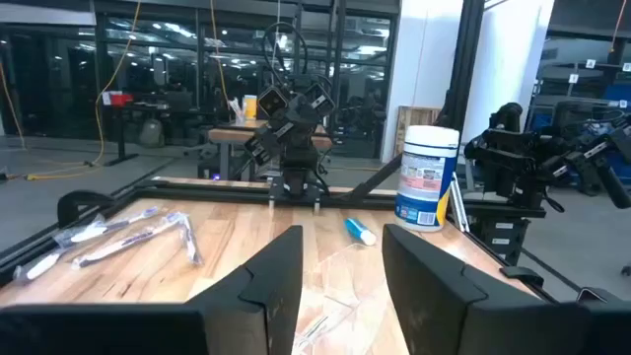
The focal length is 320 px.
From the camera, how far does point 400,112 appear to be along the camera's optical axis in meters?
4.976

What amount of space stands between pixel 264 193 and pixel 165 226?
0.878ft

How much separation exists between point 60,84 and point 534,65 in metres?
6.551

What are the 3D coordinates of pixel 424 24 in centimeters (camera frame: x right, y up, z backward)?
(156.6, 229.3, -464.8)

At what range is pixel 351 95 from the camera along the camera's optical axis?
5.022 m

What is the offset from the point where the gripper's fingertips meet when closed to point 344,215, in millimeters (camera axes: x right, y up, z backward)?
(51, -60, -621)

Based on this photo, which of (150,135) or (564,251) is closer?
(564,251)

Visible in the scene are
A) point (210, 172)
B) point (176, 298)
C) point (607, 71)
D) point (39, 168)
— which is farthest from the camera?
point (607, 71)

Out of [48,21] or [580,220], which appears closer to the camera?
[580,220]

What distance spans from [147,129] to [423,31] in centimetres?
441.8

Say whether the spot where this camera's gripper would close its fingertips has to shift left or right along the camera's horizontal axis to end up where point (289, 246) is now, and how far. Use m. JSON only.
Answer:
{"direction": "left", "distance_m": 0.018}

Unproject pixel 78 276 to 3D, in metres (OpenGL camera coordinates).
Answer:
(-0.322, -0.129, -0.426)

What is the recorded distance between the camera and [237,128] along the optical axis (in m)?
2.088

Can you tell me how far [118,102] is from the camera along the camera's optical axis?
4029mm

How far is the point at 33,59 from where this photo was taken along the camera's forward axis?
4.421 metres

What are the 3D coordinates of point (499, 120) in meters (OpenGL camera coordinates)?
(1.462, 0.482, -2.552)

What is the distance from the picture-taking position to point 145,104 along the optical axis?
164.94 inches

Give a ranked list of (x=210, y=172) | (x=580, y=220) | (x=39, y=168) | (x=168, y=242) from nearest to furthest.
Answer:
1. (x=168, y=242)
2. (x=210, y=172)
3. (x=580, y=220)
4. (x=39, y=168)

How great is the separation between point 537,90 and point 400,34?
2.061 metres

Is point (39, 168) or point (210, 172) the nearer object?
point (210, 172)

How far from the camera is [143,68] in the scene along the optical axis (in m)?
4.489

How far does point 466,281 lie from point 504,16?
5.166 m

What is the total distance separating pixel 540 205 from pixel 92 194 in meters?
1.028

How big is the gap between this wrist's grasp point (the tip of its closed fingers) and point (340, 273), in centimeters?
39.7

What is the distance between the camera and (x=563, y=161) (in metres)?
0.741

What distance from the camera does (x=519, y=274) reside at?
1.676 feet

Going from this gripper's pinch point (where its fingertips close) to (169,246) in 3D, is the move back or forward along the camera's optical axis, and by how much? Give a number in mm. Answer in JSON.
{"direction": "forward", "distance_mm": 418}
